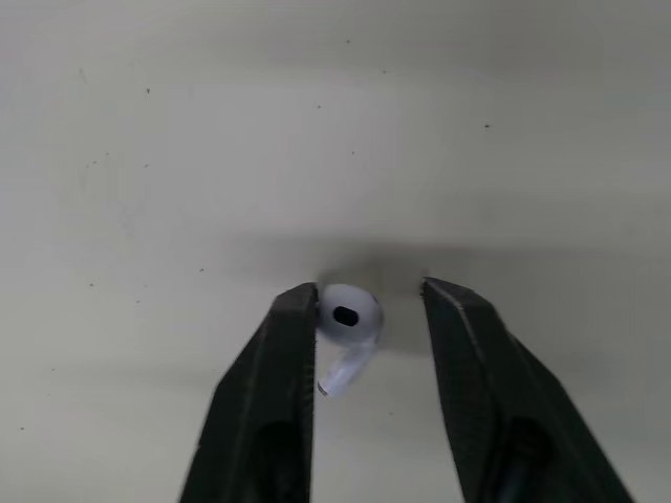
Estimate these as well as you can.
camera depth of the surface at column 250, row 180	0.113 m.
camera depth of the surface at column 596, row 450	0.062 m.
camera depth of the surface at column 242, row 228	0.117 m.
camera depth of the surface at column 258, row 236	0.117 m.
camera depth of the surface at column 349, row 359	0.112 m.
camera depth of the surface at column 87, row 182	0.120 m.
